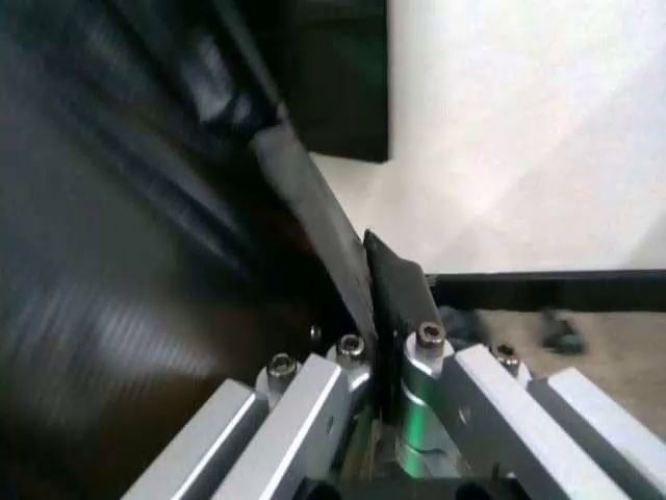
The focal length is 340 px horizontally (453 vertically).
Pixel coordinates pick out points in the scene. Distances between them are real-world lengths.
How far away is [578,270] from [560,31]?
231 millimetres

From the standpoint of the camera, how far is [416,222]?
444 millimetres

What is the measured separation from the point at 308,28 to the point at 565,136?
279 millimetres

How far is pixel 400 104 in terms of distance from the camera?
14.80 inches

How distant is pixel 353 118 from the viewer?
1.167 feet

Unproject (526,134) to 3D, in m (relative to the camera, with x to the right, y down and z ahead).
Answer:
(0.211, -0.094, 0.360)

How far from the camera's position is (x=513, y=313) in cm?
47.4

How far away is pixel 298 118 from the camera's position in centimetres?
37.5

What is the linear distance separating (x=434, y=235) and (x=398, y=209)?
56 mm

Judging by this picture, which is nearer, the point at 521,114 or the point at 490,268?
the point at 521,114

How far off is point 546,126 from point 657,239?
0.175 metres

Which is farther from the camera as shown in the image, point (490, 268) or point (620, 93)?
point (490, 268)

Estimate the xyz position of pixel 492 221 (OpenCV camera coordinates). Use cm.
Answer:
(20.2, -2.9, 41.8)

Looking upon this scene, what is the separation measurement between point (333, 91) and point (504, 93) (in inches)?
6.92

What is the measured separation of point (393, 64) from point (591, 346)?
14.31 inches

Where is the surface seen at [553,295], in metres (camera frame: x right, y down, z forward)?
(0.301, 0.043, 0.452)

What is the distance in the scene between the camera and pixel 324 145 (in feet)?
1.269

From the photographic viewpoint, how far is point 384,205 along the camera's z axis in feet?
1.457

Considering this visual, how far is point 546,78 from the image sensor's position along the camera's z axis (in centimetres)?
33.1

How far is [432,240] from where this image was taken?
0.452 meters
